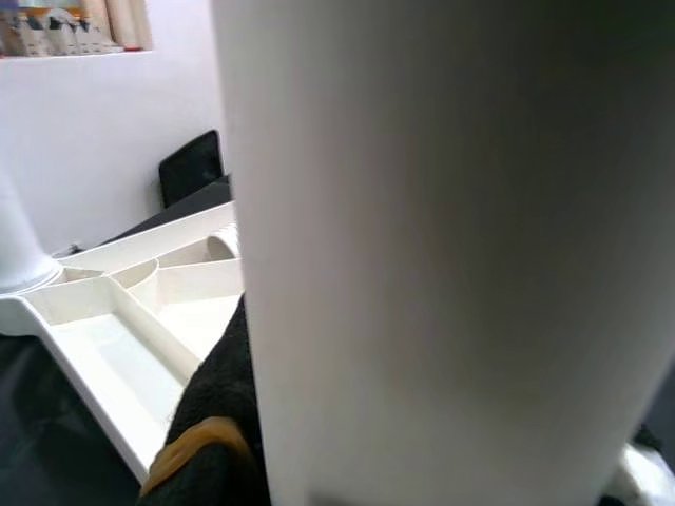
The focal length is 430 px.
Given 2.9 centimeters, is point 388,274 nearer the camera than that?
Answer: No.
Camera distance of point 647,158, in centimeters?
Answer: 4.1 centimeters.
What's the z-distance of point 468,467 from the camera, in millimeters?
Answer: 61 millimeters.
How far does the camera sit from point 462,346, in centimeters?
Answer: 5.1 centimeters.
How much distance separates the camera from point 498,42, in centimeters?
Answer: 3.8 centimeters.
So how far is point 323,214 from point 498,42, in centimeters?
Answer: 2.4 centimeters.
